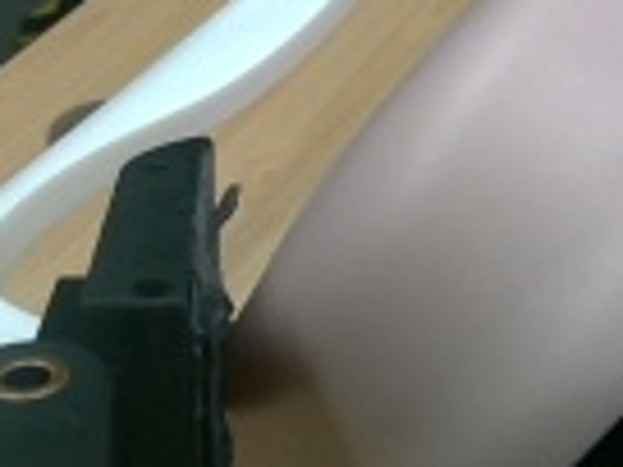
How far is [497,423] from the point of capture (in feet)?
0.26

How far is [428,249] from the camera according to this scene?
78mm

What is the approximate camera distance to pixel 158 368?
0.270ft

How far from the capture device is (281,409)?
89mm

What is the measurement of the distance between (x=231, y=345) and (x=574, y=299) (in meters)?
0.03

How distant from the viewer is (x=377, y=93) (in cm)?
52.4

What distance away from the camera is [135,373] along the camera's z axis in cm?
8.2

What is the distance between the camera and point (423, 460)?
8.3cm

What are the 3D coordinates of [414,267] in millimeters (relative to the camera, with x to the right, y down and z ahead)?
(8, 3, 78)

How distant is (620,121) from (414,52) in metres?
0.48

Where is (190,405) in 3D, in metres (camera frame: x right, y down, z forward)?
(-0.010, 0.014, 0.083)

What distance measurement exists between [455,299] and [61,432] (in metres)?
0.03

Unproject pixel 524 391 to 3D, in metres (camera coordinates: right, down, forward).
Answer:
(0.016, 0.012, 0.078)

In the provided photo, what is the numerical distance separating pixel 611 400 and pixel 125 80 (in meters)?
0.49

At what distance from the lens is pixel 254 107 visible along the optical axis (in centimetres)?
52.1

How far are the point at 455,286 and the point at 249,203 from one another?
397 mm

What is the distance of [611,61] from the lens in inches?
3.10
